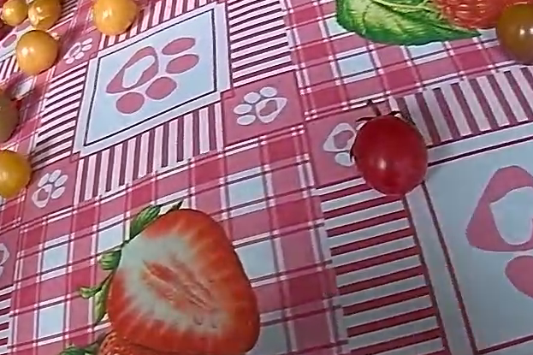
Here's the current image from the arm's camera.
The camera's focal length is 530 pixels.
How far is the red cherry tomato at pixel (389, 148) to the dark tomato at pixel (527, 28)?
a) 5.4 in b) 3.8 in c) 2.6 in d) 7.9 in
c
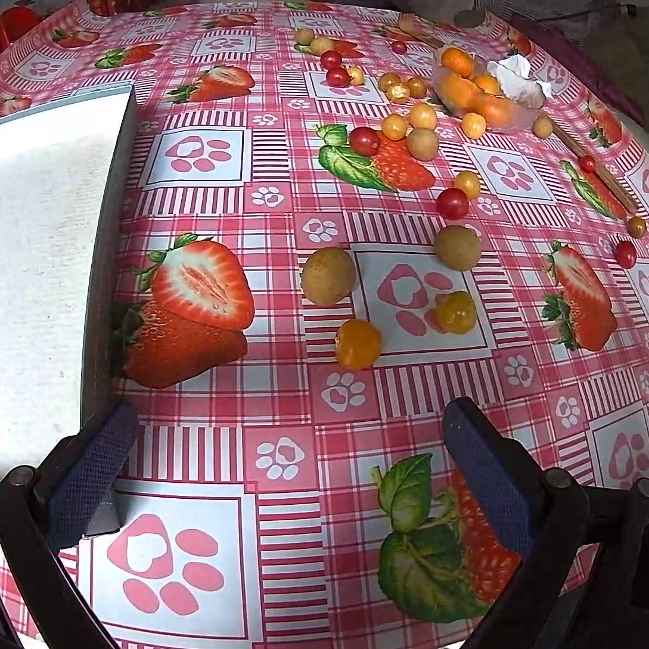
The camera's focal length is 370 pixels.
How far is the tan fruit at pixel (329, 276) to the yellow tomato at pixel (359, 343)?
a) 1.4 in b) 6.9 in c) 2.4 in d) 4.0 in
a
